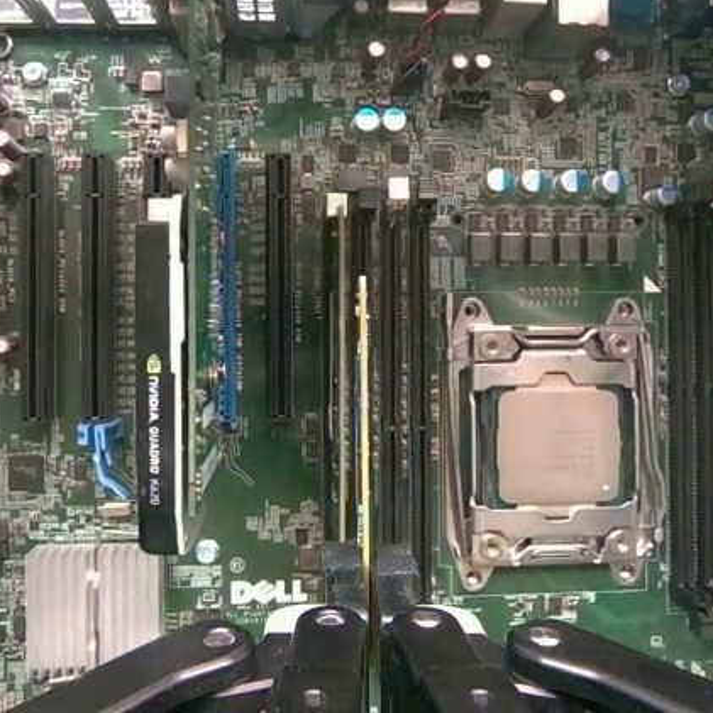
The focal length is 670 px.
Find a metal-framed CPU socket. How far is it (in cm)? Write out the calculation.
Location: (559, 442)
Opposite edges: (554, 327), (554, 564)
Span in the image = 564 − 327 = 237 px
Real span ≈ 8.3 cm
Depth = focal length × real span ÷ span in the image = 670 × 8.3 ÷ 237 = 23.5 cm
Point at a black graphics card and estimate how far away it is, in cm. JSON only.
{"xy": [165, 375], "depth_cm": 16.2}
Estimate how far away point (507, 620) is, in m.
0.237
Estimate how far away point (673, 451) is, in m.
0.240
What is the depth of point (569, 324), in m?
0.238
